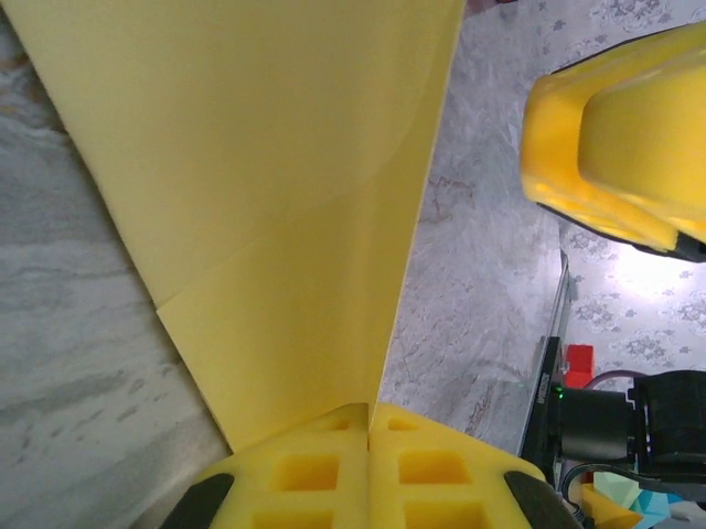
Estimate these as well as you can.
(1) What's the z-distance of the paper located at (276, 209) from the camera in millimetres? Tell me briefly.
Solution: It's about 93 mm away.
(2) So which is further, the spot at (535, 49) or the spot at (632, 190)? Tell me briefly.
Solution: The spot at (535, 49) is more distant.
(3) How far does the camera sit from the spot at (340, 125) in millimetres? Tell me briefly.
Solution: The depth is 107 mm.
